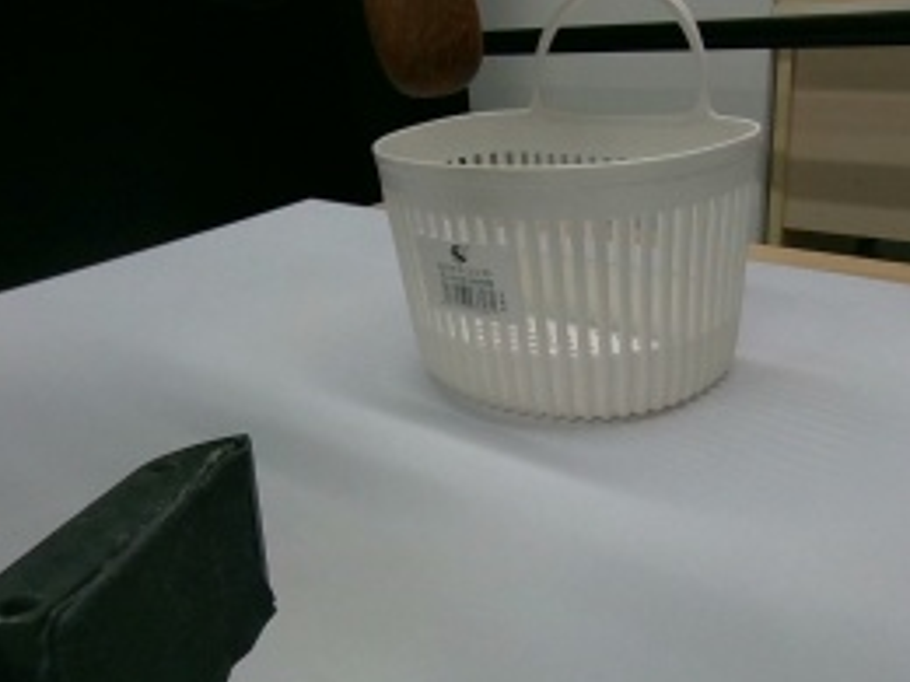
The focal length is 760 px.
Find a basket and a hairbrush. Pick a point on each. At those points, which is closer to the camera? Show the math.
Basket: at (575, 278), depth: about 27.3 cm
Hairbrush: at (421, 43), depth: about 19.9 cm
Depths: 19.9 < 27.3
Answer: hairbrush
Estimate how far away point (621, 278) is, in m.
0.27
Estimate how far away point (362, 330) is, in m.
0.41
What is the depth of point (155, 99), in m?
0.99
